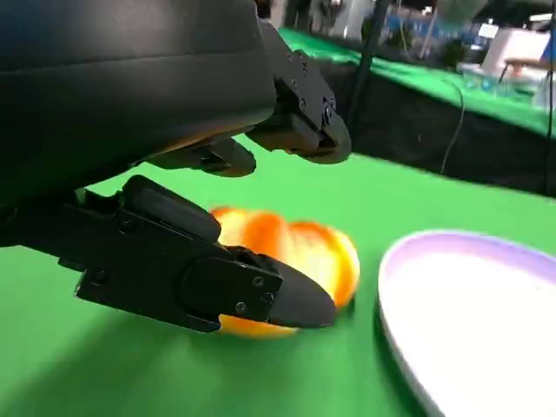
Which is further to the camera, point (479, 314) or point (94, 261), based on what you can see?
point (479, 314)

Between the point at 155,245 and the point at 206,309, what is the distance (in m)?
0.02

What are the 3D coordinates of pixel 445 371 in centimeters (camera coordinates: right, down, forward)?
(8.2, 8.2, 17.1)

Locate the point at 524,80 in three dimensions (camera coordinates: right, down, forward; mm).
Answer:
(780, -421, 1093)

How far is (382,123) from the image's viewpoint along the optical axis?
0.78 metres

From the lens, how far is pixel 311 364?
16.3 cm

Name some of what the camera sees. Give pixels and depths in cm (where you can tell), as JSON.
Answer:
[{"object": "plate", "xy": [474, 312], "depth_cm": 21.7}, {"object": "bread", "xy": [299, 253]}]

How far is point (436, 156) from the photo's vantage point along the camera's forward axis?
784 millimetres

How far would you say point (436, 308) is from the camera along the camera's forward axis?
212mm

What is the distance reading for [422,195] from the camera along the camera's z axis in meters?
0.40

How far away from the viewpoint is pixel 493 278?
250mm

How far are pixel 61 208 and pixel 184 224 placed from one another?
0.03 metres

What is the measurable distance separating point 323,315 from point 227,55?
0.280 feet

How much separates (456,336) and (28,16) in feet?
0.74

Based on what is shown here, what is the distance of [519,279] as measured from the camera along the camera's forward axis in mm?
254

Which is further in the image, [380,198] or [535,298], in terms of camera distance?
[380,198]

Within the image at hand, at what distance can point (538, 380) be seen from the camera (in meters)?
0.18

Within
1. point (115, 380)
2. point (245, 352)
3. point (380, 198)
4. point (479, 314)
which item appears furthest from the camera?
point (380, 198)
